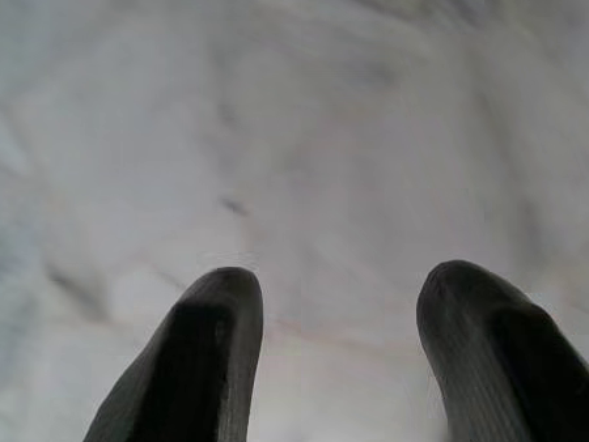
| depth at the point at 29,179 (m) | 0.825 |
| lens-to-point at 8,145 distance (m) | 0.839 |
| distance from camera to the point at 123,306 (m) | 0.761 |
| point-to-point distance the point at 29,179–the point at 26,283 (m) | 0.159 |
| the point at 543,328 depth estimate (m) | 0.069 |
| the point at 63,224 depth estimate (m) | 0.804 |
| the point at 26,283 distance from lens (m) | 0.798 |
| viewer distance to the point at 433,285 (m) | 0.099 |
